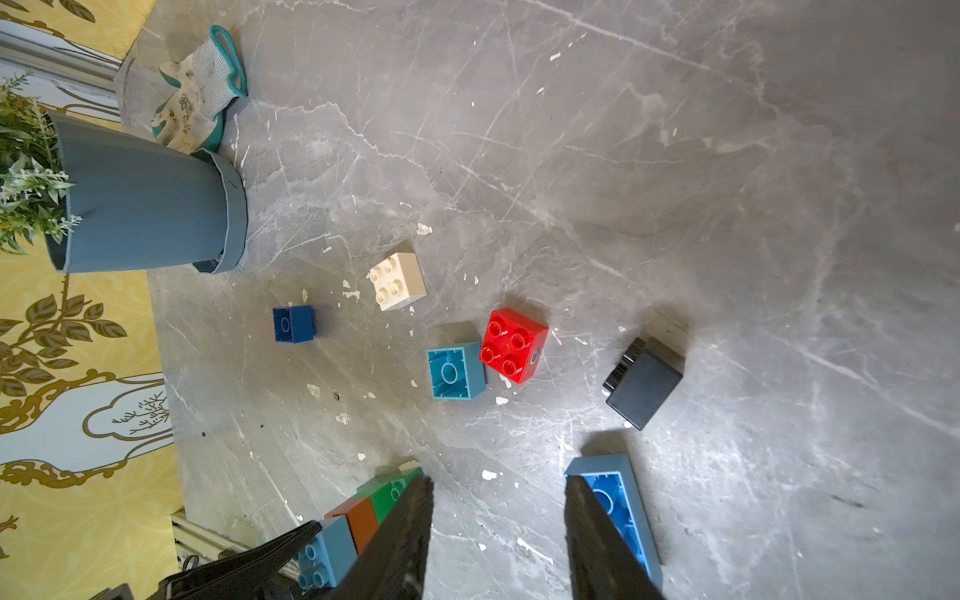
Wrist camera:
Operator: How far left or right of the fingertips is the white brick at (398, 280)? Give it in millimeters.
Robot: About 68 millimeters to the left.
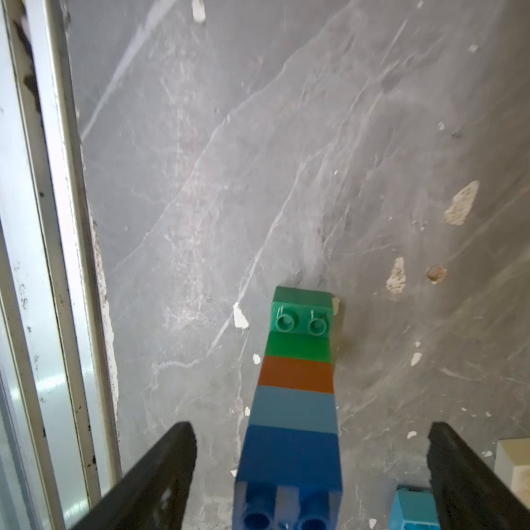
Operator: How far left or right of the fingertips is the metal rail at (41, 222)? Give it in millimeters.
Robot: About 138 millimeters to the left.
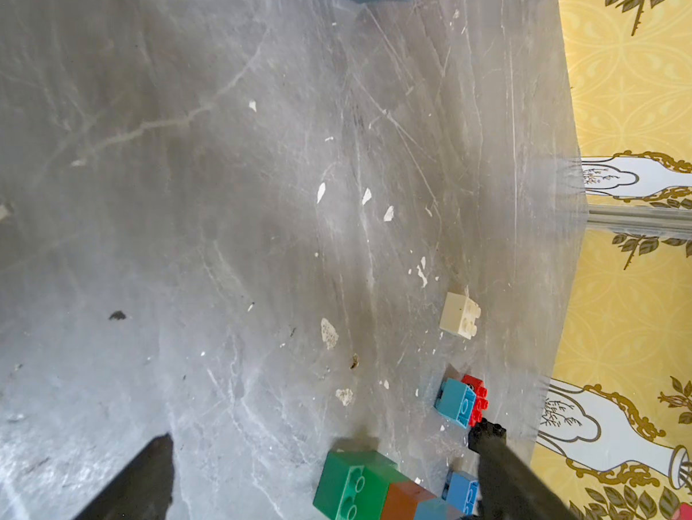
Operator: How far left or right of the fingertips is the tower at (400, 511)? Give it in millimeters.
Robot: About 49 millimeters to the right.
